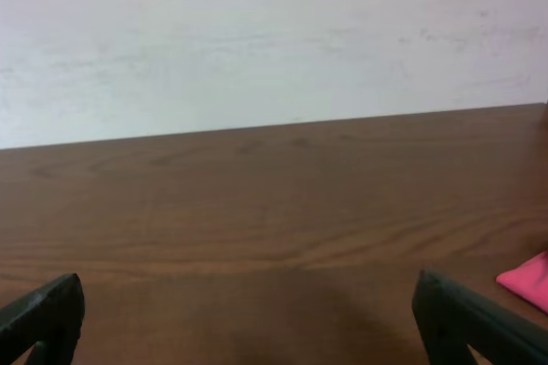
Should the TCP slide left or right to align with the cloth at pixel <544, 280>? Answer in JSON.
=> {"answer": "right"}
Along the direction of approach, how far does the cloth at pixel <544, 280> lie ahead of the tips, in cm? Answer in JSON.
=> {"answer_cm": 13.4}
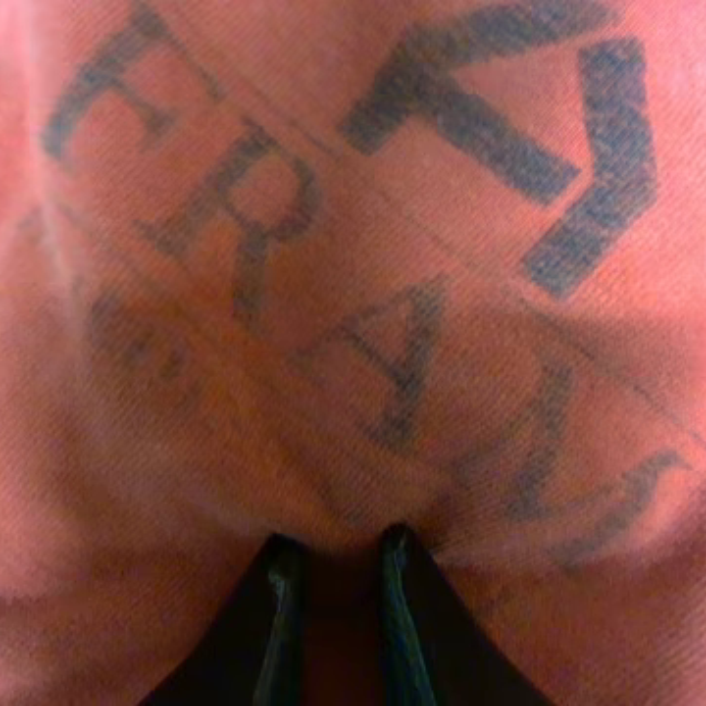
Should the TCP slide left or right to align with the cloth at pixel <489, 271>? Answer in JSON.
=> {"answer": "right"}
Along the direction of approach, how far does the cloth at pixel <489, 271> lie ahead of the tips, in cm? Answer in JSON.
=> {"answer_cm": 2.3}
